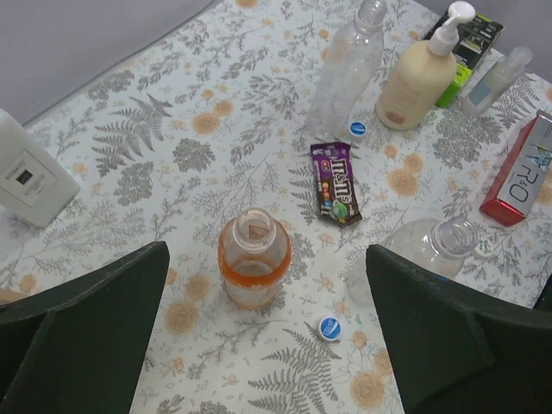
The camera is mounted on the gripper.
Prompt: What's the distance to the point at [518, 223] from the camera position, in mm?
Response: Roughly 495 millimeters from the viewpoint.

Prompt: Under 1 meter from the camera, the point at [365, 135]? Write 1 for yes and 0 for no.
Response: 1

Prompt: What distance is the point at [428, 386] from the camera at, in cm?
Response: It's about 9.7 centimeters away.

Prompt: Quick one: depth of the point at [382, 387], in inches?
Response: Approximately 15.6 inches.

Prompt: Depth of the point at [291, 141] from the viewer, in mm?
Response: 522 millimeters or so.

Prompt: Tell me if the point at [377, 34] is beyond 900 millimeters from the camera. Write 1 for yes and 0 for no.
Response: 0

